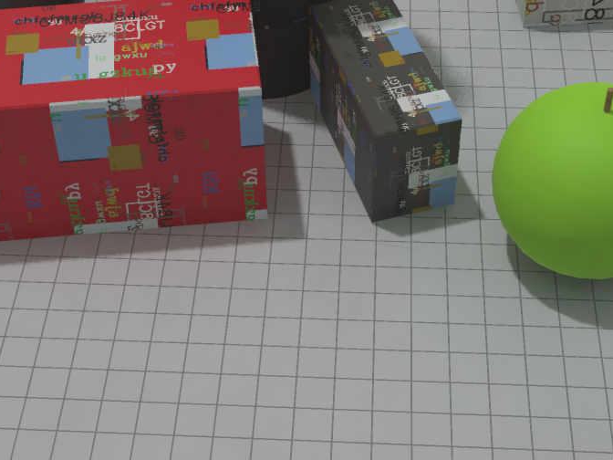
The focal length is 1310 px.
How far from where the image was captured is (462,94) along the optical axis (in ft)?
1.969

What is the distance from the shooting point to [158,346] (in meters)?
0.500

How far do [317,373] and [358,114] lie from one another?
10.8 centimetres

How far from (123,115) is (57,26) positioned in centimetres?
5.4

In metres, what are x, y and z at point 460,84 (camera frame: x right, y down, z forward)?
(0.071, -0.067, 0.605)

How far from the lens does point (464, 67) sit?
0.614 meters

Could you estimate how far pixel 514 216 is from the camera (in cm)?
49.4

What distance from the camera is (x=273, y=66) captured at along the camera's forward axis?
0.586 meters

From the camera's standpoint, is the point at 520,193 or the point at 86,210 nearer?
the point at 520,193

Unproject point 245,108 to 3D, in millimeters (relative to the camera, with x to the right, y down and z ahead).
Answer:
(-23, -47, 501)

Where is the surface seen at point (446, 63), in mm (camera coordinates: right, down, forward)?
(66, -78, 616)

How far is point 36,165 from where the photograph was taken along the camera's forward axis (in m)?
0.510

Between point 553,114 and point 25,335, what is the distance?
0.218m

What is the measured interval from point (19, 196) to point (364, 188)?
0.140 m

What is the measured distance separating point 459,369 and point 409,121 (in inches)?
3.89

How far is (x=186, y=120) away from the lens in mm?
502

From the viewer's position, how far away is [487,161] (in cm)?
56.9

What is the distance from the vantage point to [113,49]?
51.2 centimetres

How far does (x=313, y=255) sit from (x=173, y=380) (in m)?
0.082
